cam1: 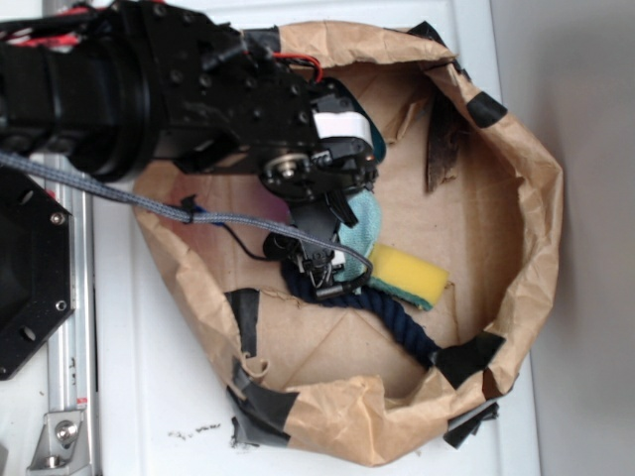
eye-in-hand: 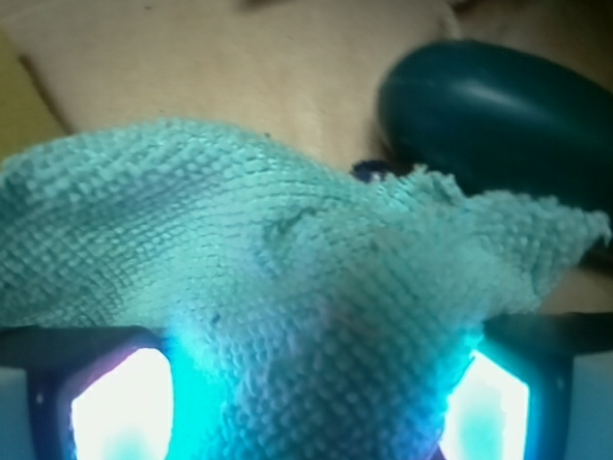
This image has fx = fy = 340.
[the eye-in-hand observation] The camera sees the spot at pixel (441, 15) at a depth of 7.8cm.
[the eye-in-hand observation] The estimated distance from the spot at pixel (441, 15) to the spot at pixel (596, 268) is 6.6cm.
